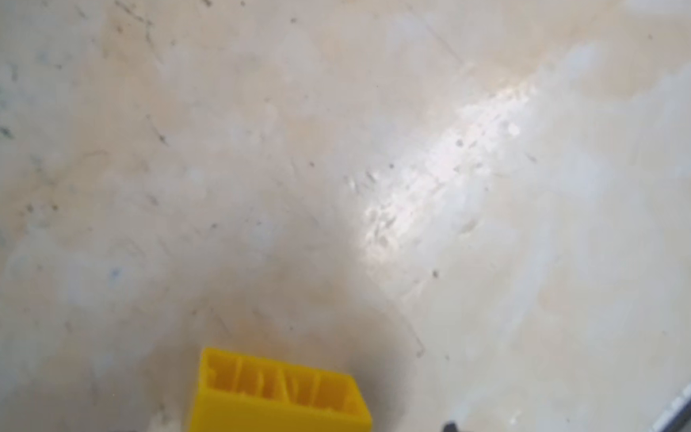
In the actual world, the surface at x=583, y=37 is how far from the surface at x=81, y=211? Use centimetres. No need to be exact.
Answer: As the crow flies, the surface at x=583, y=37 to the surface at x=81, y=211 is 10 centimetres.
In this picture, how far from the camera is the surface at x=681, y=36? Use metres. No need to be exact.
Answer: The surface at x=681, y=36 lies at roughly 0.11 metres from the camera.
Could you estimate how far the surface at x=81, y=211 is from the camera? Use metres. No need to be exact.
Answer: From the viewpoint of this photo, the surface at x=81, y=211 is 0.09 metres away.
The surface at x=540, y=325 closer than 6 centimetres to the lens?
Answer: No.
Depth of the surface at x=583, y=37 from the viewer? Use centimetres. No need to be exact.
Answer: From where the picture was taken, the surface at x=583, y=37 is about 11 centimetres away.
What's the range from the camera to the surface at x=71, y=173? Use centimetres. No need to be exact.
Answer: The distance between the lens and the surface at x=71, y=173 is 9 centimetres.
